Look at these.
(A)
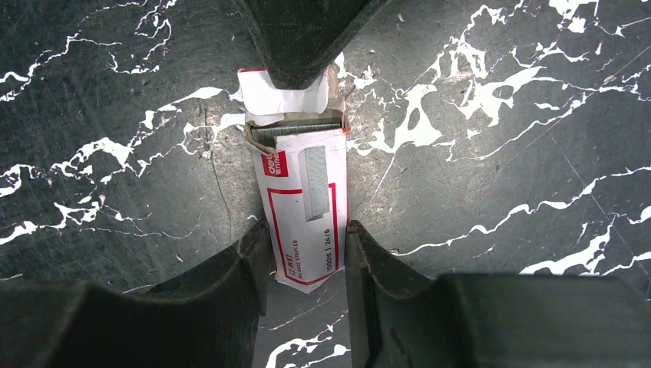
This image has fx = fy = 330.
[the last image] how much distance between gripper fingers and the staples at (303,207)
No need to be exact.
1 inch.
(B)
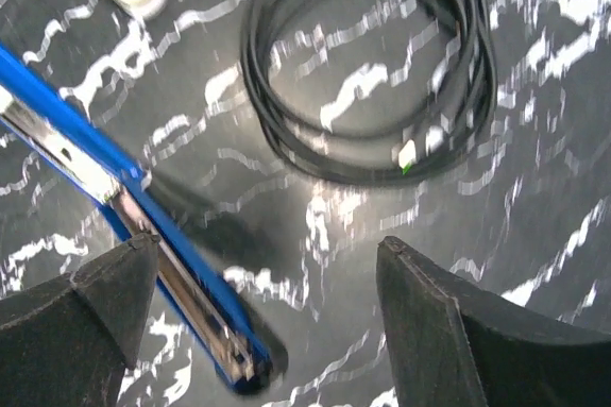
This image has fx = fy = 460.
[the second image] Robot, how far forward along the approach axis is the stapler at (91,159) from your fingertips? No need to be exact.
4 inches.
